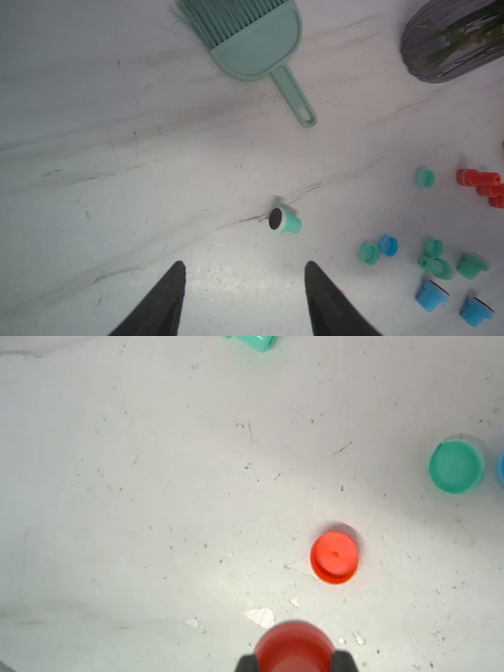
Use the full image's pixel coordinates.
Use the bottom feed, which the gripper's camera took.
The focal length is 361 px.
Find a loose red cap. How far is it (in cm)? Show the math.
Position in the image: (334, 557)
Edges: (310, 557), (359, 557)
Apparent size = 359 - 310 = 49 px
Real size ≈ 2.8 cm
Depth = focal length · real size / apparent size = 361 · 2.8 / 49 = 20.6 cm
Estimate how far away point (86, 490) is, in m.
0.24
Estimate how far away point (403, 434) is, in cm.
19.6
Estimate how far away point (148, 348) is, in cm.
23.5
